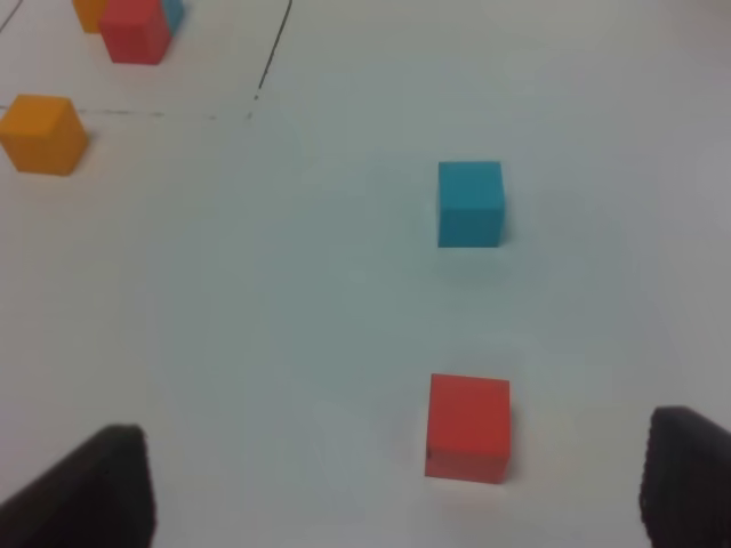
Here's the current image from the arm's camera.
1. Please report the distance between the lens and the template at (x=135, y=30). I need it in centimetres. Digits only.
54.1
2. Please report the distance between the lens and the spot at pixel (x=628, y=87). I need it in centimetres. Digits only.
55.4
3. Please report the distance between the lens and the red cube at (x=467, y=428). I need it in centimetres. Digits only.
33.2
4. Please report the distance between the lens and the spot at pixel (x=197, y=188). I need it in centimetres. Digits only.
47.6
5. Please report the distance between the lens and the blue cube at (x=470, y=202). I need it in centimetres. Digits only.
42.6
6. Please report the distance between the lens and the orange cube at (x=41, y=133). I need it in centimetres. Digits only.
46.3
